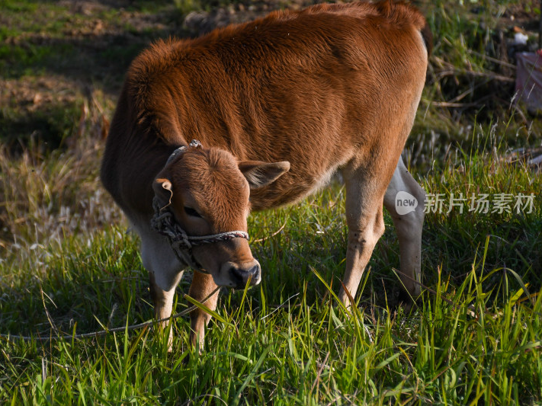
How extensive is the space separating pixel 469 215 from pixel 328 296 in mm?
1436

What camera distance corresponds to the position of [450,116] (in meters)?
13.6

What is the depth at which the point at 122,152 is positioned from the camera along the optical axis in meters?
6.79

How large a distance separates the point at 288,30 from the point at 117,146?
1.23 m

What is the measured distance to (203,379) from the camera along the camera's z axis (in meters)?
5.51

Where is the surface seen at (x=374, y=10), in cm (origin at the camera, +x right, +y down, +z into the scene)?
(62, -116, 800)

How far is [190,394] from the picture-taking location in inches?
217

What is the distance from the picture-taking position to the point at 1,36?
17.6 m

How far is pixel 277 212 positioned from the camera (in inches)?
382

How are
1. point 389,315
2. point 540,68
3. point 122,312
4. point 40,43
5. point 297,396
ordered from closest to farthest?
point 297,396 < point 389,315 < point 122,312 < point 540,68 < point 40,43

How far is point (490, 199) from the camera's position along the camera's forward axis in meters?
8.79

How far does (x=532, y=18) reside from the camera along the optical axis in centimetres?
1533

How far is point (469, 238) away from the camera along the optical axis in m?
8.27

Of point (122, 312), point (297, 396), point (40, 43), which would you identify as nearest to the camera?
point (297, 396)

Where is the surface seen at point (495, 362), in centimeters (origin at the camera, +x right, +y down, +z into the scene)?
(88, 63, 520)

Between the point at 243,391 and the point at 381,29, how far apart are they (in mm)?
2914

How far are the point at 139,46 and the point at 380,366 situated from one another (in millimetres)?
12502

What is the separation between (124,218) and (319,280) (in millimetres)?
4889

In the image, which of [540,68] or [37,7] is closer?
[540,68]

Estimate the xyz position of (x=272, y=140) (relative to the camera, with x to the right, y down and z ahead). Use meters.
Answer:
(0.01, -0.34, 7.17)

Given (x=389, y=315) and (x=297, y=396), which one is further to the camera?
(x=389, y=315)

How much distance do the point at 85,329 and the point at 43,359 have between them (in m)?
2.16

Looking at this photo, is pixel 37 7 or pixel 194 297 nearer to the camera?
pixel 194 297
